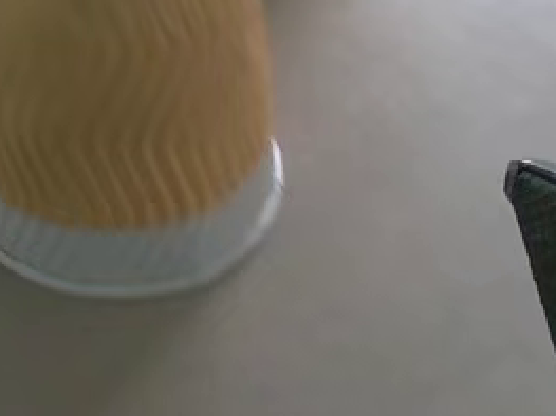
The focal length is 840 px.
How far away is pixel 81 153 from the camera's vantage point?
0.504ft

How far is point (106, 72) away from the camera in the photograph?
0.143 m

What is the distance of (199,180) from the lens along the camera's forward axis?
16.6 cm

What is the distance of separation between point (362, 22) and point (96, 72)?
0.099 m

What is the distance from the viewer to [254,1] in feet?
0.537

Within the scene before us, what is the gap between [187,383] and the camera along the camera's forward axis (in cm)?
15.4

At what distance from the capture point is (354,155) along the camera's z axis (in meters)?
0.191

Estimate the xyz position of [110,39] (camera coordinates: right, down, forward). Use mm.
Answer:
(-29, -29, 139)

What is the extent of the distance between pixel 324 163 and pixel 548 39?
7.3 cm

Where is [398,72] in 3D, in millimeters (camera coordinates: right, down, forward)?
(29, -33, 210)

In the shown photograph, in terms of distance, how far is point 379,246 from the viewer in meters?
0.175

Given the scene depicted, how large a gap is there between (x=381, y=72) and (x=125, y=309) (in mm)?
89

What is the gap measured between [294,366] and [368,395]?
0.045 ft

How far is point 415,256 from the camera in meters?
0.174

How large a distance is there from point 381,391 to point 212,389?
2.9cm

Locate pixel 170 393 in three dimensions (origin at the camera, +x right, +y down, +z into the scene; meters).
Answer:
(-0.020, 0.033, 0.153)

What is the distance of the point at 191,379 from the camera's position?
0.508 feet
